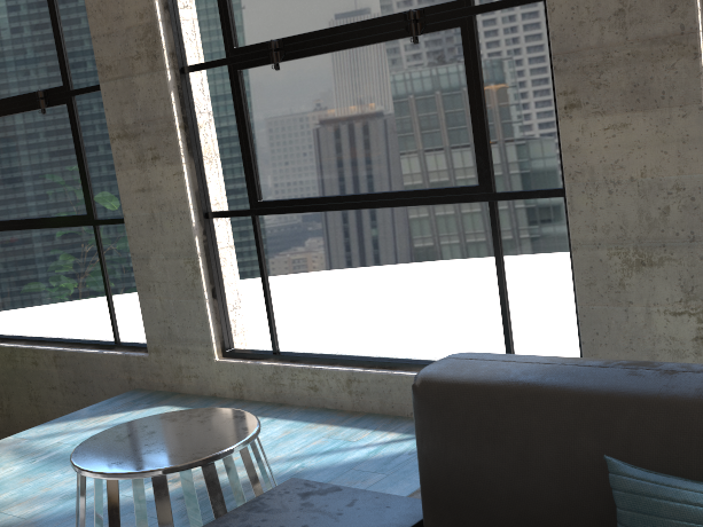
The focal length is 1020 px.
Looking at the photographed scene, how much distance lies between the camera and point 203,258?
4.45m

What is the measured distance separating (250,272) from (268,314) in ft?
0.65

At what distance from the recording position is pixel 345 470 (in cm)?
338

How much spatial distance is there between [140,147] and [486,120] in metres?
1.74

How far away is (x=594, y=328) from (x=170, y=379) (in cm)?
219

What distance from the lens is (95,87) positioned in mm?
4715

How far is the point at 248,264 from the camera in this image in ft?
14.2

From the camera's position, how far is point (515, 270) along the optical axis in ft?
11.5

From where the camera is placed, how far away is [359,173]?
3860 millimetres

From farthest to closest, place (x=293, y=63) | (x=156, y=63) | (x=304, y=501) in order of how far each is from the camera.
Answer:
(x=156, y=63)
(x=293, y=63)
(x=304, y=501)

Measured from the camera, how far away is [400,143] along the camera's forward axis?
371cm

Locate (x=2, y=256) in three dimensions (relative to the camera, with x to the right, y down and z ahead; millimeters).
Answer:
(-1906, -41, 5524)

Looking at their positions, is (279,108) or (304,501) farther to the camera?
(279,108)

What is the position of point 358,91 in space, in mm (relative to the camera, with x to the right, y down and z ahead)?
(25, -637, 3783)

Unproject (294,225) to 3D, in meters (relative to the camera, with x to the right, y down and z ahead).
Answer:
(-0.23, -0.16, 4.12)

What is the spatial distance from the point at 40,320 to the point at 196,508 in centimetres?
303

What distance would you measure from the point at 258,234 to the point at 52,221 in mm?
1449

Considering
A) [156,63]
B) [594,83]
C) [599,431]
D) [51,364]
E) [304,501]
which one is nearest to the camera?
[599,431]

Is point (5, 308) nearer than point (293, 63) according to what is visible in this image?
No

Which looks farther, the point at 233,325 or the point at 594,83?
the point at 233,325

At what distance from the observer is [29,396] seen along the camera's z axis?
552cm

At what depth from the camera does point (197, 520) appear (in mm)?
2701

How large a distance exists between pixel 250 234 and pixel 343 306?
1.80 ft
